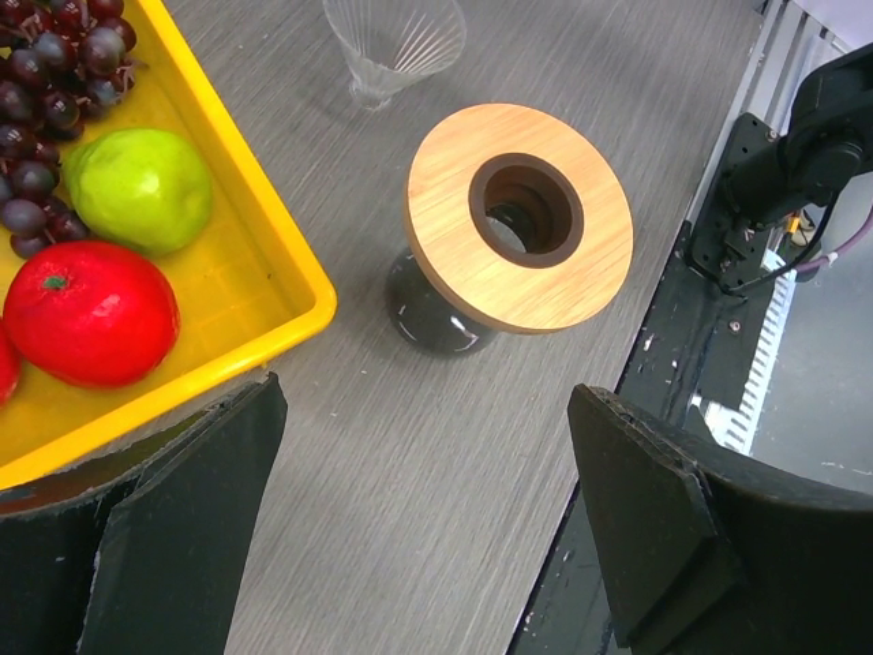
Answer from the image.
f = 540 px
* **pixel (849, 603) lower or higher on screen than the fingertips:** lower
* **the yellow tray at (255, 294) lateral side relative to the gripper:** left
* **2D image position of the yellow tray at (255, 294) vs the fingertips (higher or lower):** higher
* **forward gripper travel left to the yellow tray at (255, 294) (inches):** 6
